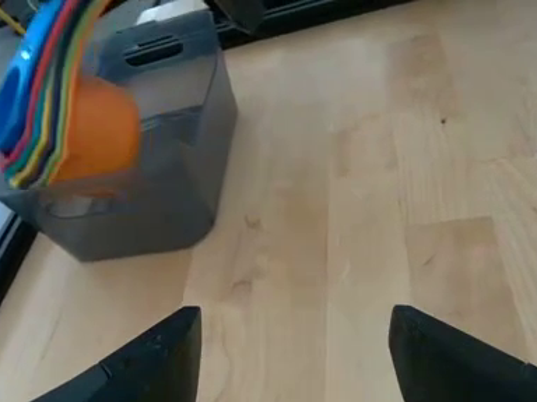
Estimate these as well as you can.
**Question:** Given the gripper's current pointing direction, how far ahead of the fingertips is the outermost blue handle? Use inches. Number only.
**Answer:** 6.8

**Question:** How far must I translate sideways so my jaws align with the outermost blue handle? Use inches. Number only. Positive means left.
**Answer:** +6.2

